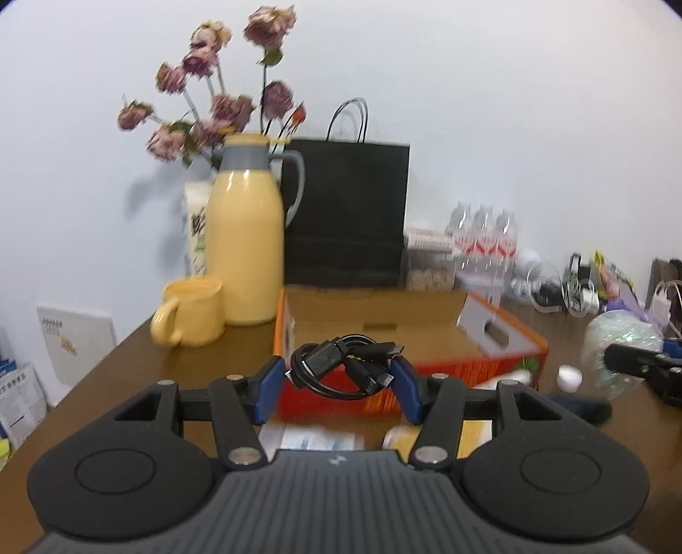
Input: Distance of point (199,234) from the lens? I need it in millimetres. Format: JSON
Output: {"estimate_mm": 543}
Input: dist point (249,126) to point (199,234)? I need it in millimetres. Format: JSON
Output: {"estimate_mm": 262}
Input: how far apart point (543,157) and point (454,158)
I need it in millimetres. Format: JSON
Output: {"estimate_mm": 273}
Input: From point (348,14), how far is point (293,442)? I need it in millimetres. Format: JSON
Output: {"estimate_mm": 844}
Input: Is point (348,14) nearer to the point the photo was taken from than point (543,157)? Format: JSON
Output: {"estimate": true}
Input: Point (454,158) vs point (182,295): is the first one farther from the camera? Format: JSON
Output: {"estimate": true}
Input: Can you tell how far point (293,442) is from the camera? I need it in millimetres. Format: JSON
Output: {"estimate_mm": 219}
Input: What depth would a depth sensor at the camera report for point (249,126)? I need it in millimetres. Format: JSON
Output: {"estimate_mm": 603}
